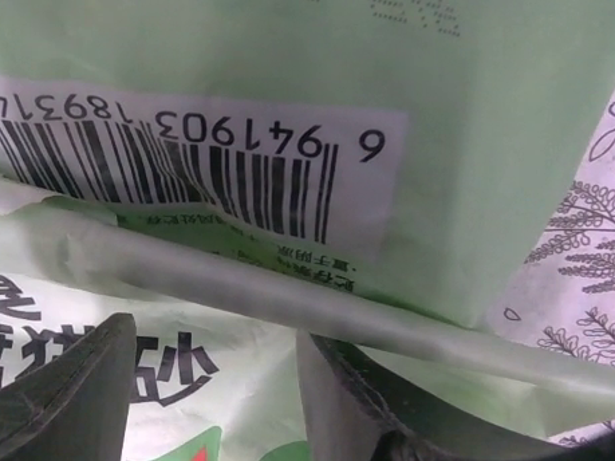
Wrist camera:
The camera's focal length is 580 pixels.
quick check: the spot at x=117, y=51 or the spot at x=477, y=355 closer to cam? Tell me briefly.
Closer: the spot at x=117, y=51
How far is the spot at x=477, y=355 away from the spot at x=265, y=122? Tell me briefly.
Approximately 2.6 inches.
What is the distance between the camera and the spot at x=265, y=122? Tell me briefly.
Roughly 3.9 inches from the viewpoint.
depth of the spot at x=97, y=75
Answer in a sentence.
The spot at x=97, y=75 sits about 3.7 inches away.
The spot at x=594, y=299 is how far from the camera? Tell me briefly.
Somewhere near 5.6 inches.
